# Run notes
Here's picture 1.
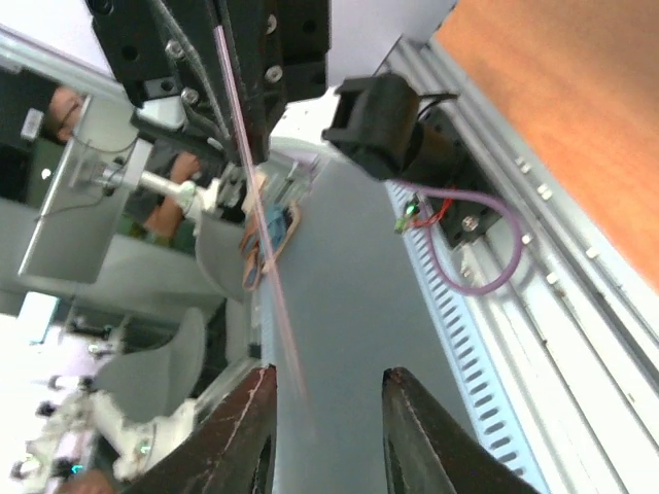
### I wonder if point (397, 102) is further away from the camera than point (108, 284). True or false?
False.

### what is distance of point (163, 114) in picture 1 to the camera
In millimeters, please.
473mm.

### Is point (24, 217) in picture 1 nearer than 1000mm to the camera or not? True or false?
False.

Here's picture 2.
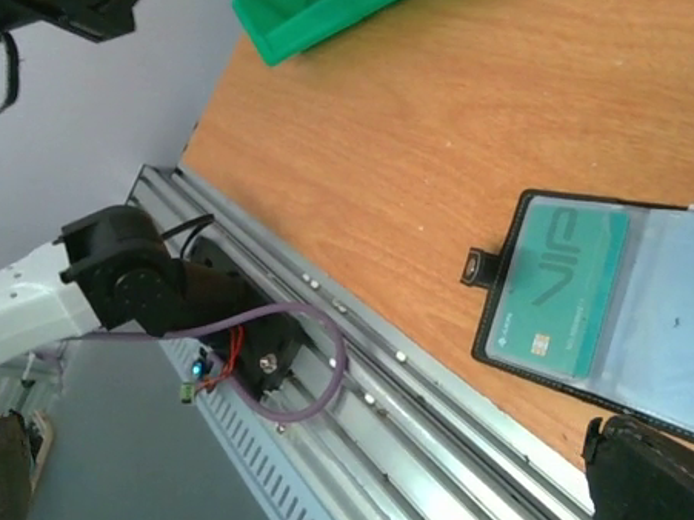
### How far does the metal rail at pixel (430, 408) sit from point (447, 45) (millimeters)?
256mm.

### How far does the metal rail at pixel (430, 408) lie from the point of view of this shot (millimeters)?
382mm.

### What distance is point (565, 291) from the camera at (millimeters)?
323mm.

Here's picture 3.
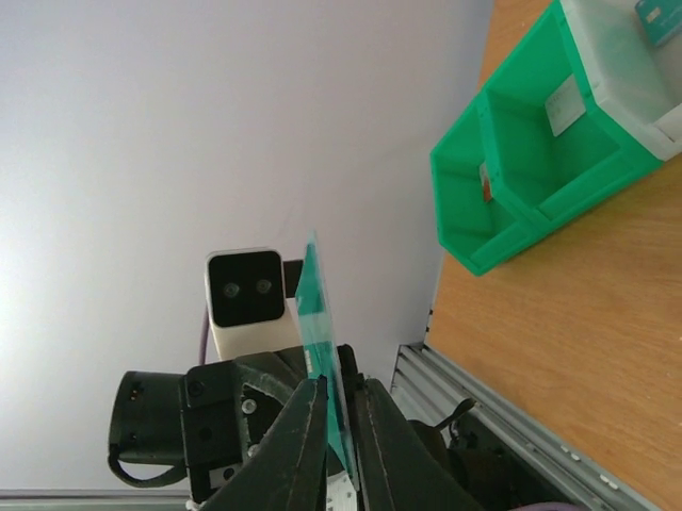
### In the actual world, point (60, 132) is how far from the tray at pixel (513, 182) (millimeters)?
579mm.

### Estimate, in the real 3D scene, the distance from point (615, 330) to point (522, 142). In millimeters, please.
210mm.

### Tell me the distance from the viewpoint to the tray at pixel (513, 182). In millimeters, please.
412mm.

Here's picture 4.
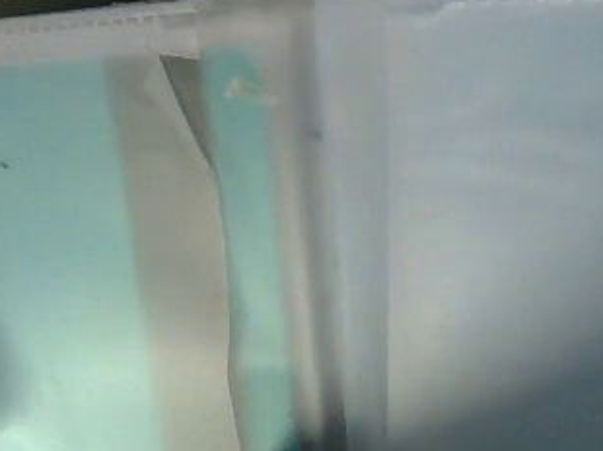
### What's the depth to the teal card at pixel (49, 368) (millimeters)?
104mm.

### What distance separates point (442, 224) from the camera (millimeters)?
69mm.

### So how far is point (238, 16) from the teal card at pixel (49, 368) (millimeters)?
57mm.

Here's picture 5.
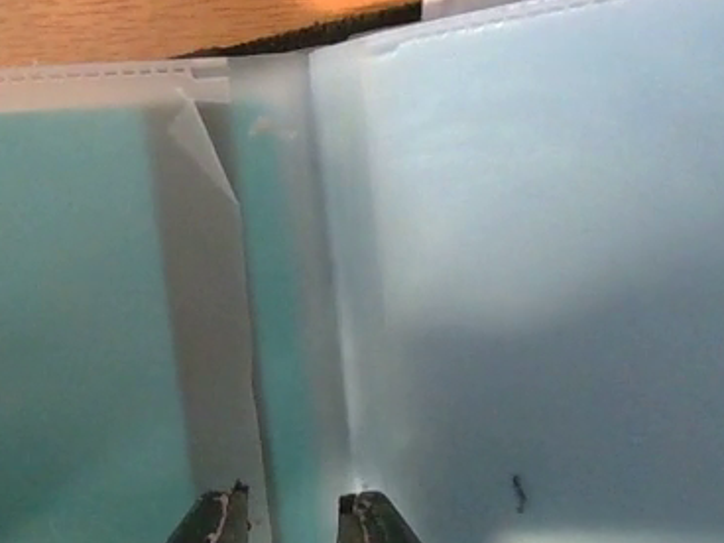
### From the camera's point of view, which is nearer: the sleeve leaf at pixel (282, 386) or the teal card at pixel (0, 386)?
The teal card.

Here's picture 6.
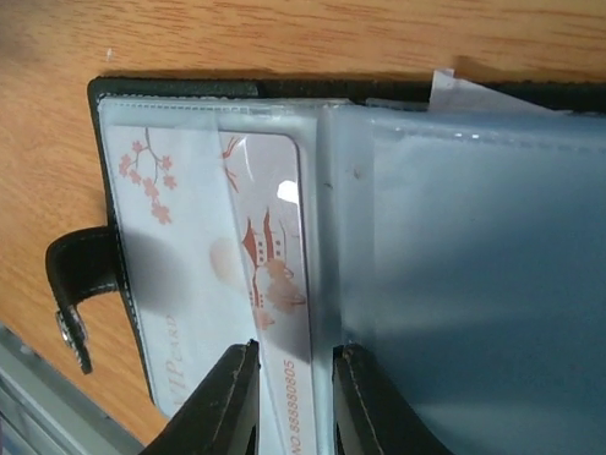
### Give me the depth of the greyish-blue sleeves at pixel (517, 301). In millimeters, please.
67mm.

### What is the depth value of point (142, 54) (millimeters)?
107mm.

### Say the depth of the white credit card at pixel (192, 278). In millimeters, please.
112mm.

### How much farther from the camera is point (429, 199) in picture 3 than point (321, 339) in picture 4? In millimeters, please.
641mm.

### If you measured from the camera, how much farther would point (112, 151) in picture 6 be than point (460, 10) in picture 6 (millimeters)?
46mm.

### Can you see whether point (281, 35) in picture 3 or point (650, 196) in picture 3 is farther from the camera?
Point (281, 35) in picture 3.

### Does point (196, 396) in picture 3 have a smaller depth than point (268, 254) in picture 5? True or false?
False.

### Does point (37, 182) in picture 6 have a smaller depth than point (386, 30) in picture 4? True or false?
False.

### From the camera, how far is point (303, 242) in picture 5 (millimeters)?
101mm.

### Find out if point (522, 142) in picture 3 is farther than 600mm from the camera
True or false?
False.

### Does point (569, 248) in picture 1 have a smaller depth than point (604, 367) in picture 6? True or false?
False.

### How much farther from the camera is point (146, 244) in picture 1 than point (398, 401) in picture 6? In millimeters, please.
2961mm.

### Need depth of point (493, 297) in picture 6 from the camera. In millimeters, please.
69mm.

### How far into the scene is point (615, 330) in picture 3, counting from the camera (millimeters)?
359mm.

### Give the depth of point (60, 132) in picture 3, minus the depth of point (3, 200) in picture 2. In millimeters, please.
-119mm.

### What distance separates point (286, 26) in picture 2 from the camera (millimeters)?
521mm.

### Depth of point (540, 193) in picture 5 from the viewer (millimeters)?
81mm.

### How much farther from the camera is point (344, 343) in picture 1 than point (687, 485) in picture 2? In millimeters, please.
459mm.

